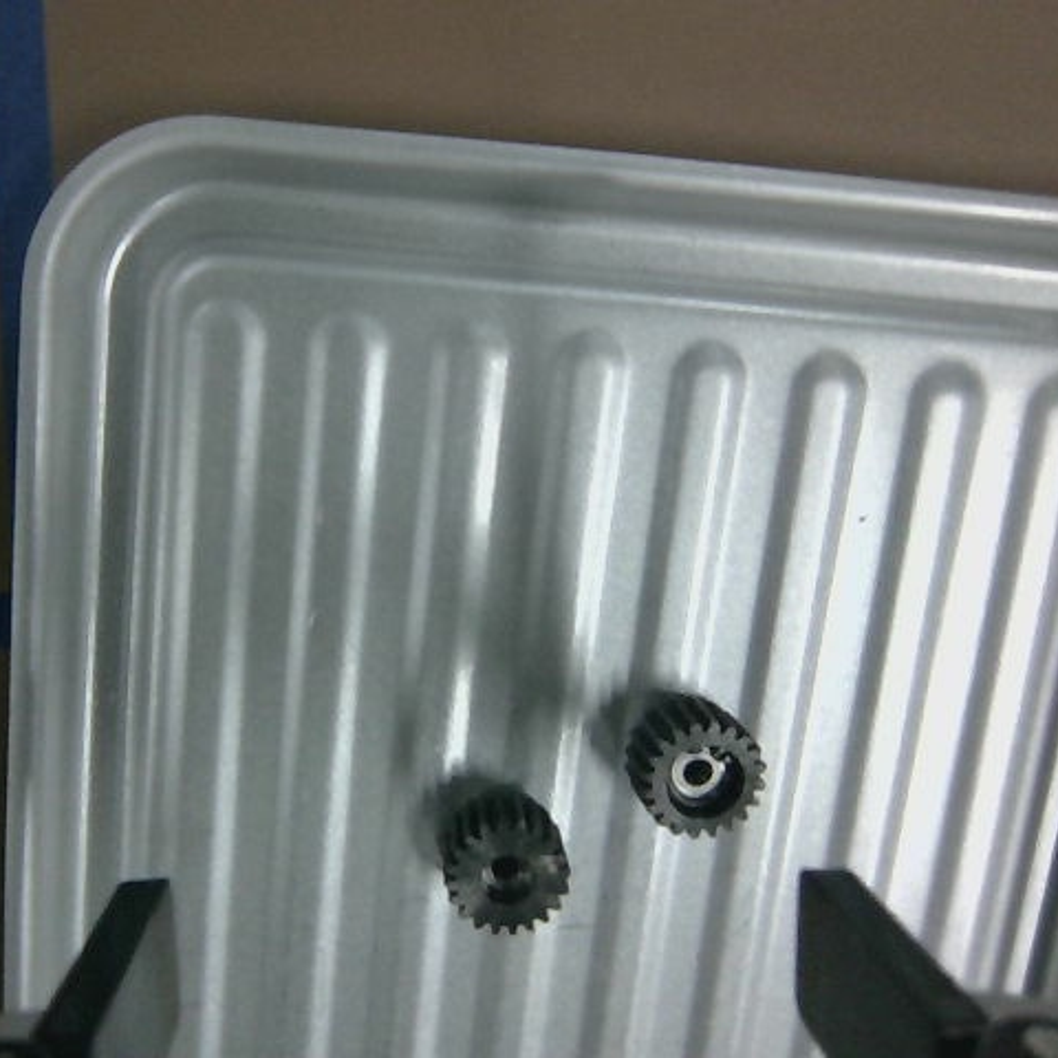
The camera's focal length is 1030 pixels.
**Question:** From this photo, how wide is the small dark toothed bearing gear at pixel (695, 765)? Report lengths in cm.
**Answer:** My estimate is 2.3 centimetres.

**Question:** Find the distance between the small dark toothed bearing gear at pixel (695, 765) and the camera. Report lengths in cm.
**Answer:** About 17.5 centimetres from the camera.

